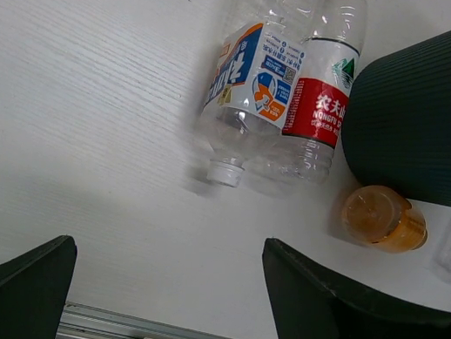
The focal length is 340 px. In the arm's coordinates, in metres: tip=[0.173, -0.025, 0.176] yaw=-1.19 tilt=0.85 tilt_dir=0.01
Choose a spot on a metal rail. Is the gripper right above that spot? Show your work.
Metal rail: pixel (108, 328)
Where the gripper would land: (102, 205)
Error right in the picture ~ 0.003 m
Error up in the picture ~ -0.119 m
Picture right, in the arm's axes = (cos(yaw), sin(yaw)) = (cos(-1.19), sin(-1.19)) = (0.372, -0.928)
Picture up, in the arm's axes = (-sin(yaw), cos(yaw)) = (0.928, 0.372)
Move = error right * picture right + error up * picture up = 0.003 * (0.372, -0.928) + (-0.119) * (0.928, 0.372) = (-0.109, -0.047) m
Goal = tip + move = (0.173, -0.025) + (-0.109, -0.047) = (0.064, -0.072) m
Distance to move = sqrt((-0.109)**2 + (-0.047)**2) = 0.119 m
Lined up (within 0.02 m)? 0.119 >= 0.02, so no
